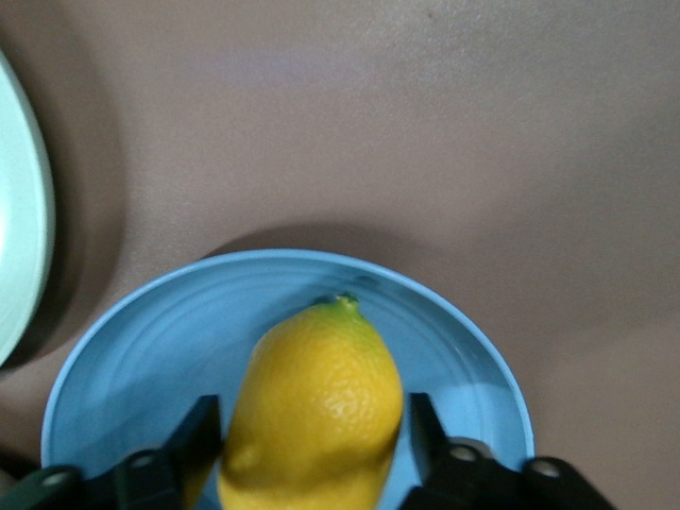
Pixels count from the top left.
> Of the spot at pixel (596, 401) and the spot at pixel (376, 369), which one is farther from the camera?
The spot at pixel (596, 401).
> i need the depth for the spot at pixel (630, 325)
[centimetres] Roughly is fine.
18 centimeters.
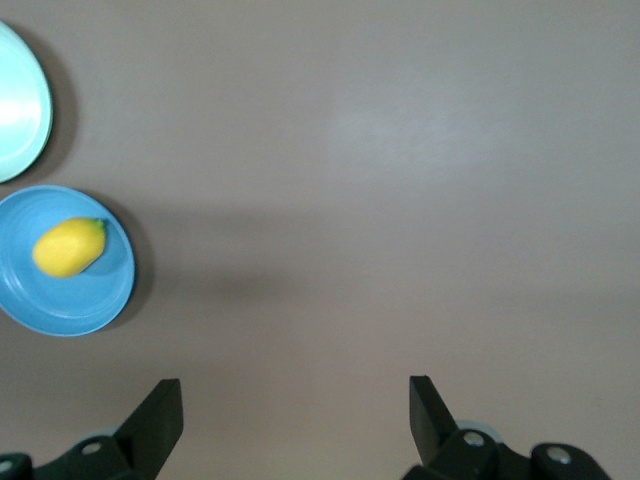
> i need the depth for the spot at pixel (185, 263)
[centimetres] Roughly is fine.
51 centimeters.
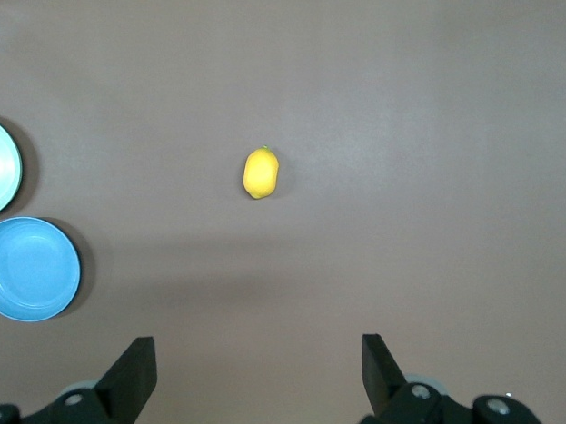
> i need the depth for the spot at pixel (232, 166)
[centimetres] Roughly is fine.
64 centimeters.
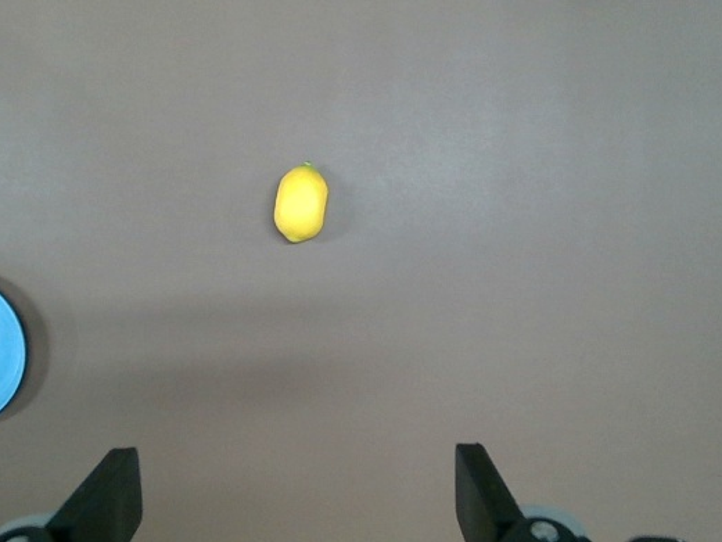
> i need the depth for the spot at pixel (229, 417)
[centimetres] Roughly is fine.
67 centimeters.
